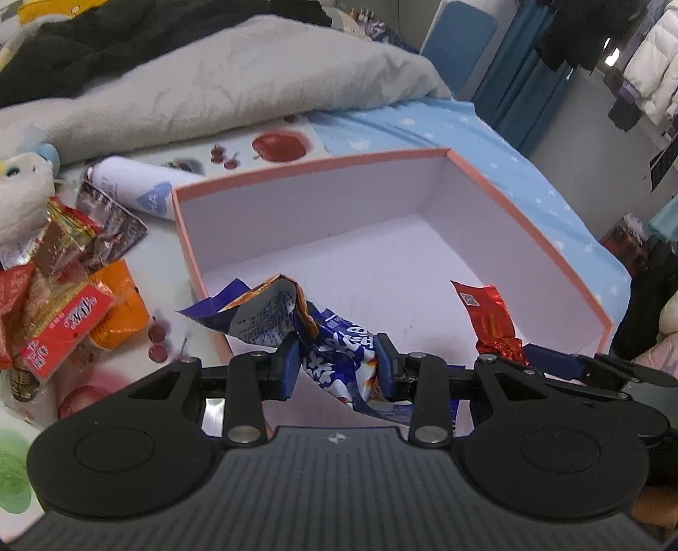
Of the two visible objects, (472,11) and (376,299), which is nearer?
(376,299)

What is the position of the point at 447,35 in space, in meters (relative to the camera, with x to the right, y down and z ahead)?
(0.603, -1.288, 1.353)

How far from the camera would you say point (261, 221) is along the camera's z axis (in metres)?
0.302

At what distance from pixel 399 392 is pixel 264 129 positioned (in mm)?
499

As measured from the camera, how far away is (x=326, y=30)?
67.0cm

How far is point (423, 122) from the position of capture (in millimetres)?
675

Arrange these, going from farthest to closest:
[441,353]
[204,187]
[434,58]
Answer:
[434,58], [441,353], [204,187]

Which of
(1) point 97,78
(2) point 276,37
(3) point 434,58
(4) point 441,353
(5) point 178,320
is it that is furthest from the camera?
(3) point 434,58

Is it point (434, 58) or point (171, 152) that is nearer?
point (171, 152)

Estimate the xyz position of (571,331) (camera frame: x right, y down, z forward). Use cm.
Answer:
(27.1, 7.7, 29.3)

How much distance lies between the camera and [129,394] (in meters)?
0.068

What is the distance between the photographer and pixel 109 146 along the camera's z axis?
13.86 inches

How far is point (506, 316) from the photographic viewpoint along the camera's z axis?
0.207 meters

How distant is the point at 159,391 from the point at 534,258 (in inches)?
14.78

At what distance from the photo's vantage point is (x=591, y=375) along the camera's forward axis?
0.162 m

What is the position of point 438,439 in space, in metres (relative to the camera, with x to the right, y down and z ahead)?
(0.021, 0.037, 0.058)

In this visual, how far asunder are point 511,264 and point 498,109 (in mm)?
2219

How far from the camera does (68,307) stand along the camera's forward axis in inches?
8.17

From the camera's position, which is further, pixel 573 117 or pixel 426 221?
pixel 573 117

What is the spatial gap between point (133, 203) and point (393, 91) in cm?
59.5

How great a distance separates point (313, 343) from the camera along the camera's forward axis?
0.143 metres

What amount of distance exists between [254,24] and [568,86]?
2109 millimetres

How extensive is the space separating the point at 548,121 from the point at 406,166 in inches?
85.33
